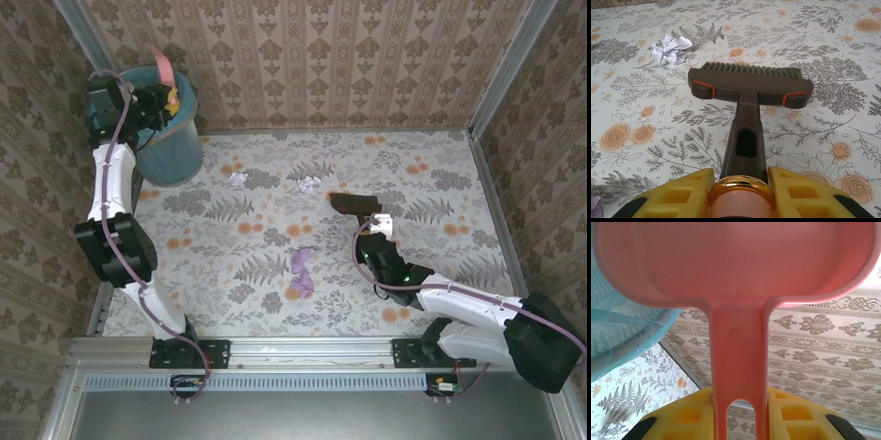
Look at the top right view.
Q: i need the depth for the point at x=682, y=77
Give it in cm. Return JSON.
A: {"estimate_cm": 29.5}
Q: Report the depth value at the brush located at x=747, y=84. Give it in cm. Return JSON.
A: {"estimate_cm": 18.7}
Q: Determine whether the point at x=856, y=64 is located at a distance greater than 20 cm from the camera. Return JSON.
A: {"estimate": true}
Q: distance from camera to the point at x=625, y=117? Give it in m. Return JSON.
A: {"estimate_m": 0.262}
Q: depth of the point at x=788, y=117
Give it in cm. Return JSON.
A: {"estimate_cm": 22.7}
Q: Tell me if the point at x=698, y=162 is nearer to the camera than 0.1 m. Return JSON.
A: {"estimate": false}
